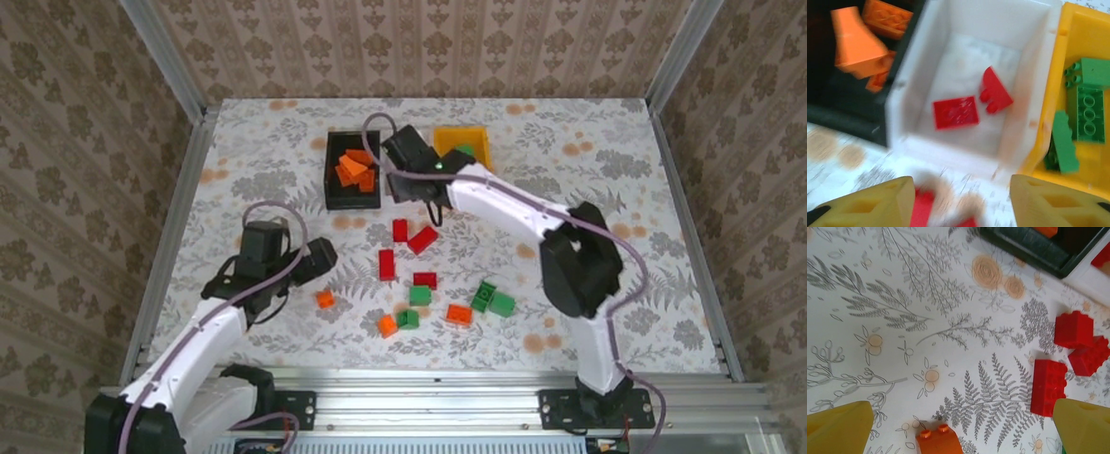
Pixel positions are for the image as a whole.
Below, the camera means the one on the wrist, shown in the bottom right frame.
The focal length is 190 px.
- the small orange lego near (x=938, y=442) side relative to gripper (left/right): left
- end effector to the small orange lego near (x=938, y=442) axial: 0.03 m
